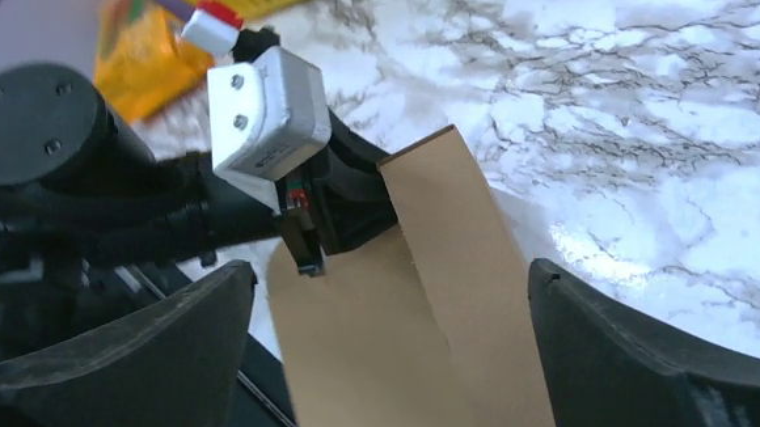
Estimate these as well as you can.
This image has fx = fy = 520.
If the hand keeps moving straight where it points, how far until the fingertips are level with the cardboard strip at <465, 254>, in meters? about 0.061 m
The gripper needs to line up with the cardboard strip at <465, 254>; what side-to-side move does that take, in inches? right by 1.3 in
